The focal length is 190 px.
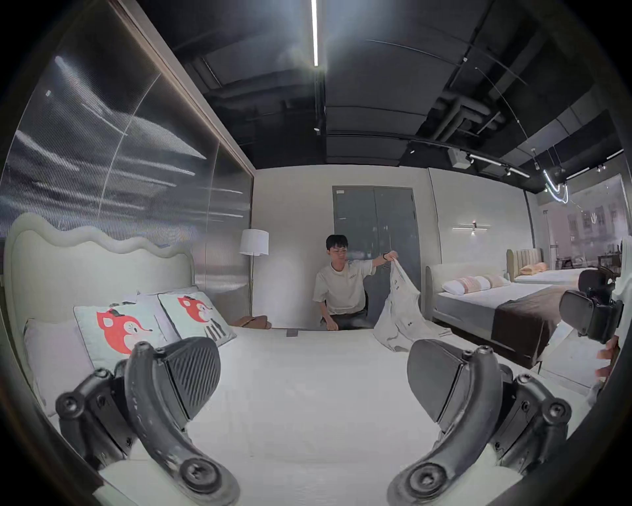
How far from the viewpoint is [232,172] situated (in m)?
2.34

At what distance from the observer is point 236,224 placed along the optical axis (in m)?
2.51

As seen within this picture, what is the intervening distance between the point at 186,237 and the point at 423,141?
128.91 inches

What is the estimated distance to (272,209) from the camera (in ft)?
9.89

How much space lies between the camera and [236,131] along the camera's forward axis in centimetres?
306.0

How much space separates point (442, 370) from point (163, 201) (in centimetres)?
169.8

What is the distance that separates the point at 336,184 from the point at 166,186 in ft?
8.22

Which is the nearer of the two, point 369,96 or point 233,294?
point 369,96

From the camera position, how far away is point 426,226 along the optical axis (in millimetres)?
2880

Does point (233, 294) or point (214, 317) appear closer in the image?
point (214, 317)

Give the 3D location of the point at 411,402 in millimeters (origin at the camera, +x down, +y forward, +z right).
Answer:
(489, 431, 312)

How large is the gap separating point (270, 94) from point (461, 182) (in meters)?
3.89

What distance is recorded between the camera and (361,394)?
0.53m

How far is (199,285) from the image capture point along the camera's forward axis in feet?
5.20

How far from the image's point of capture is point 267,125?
2.98 metres

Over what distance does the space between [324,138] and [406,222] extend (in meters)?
1.88

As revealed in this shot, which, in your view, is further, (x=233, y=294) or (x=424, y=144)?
(x=424, y=144)

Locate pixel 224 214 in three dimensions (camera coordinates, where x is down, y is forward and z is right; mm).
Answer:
(-483, 2158, -1165)

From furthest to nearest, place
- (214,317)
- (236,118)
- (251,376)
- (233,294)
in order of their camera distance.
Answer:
(236,118) → (233,294) → (214,317) → (251,376)

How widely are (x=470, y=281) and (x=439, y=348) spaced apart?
319.9 cm

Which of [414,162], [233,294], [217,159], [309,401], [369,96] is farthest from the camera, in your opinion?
[414,162]

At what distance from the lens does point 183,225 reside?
1.38 m

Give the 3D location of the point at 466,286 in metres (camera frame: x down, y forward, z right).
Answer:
(0.493, 2.175, 2.219)
